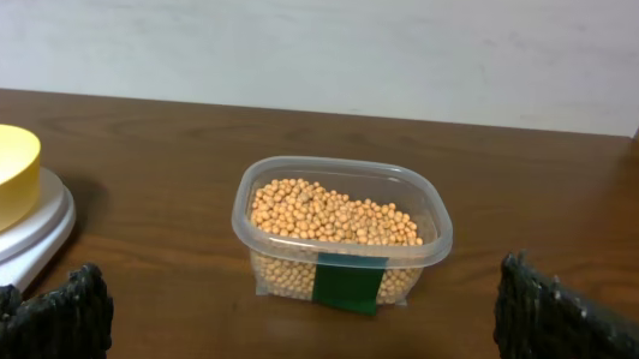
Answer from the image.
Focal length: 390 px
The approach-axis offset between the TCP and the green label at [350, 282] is 14.1cm.
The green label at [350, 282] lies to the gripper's right.
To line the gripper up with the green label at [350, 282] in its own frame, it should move 3.7cm to the right and 11.7cm down.
